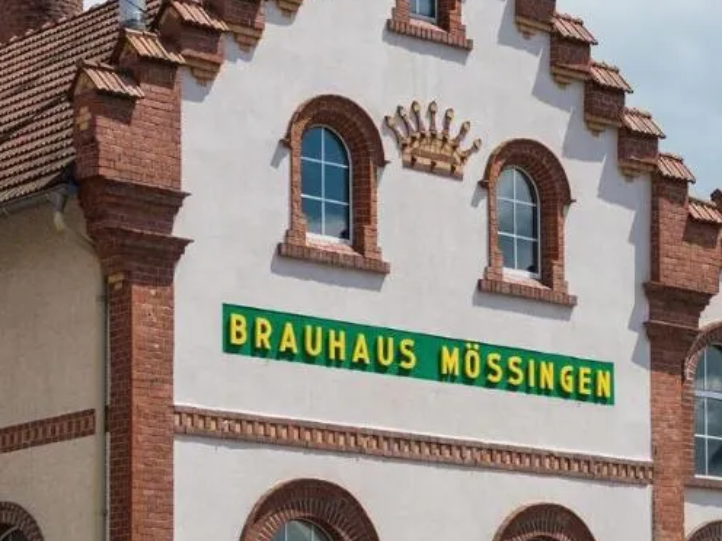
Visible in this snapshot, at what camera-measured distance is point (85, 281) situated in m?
26.2

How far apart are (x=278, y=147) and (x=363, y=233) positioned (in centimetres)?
144

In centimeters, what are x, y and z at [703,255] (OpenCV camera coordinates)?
(424, -19, 3149)

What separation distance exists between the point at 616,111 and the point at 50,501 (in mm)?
8808

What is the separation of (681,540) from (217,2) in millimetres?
8974

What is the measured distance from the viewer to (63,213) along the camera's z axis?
1025 inches

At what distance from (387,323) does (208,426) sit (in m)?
2.81

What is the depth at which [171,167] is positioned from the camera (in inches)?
1029

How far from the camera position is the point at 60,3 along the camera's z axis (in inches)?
1517

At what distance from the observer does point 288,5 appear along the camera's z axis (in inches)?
1085

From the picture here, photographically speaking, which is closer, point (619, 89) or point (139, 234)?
point (139, 234)

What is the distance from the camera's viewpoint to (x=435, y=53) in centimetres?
2910

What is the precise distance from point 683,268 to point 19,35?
33.3 ft

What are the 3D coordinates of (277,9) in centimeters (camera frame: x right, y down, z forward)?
(-90, -282, 2749)

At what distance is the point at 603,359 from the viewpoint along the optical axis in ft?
99.1

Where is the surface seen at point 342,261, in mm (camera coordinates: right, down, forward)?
(-198, -102, 27523)

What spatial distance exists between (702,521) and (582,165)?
15.6 ft

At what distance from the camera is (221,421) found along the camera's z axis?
26192 mm

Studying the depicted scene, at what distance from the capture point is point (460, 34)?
2942 cm
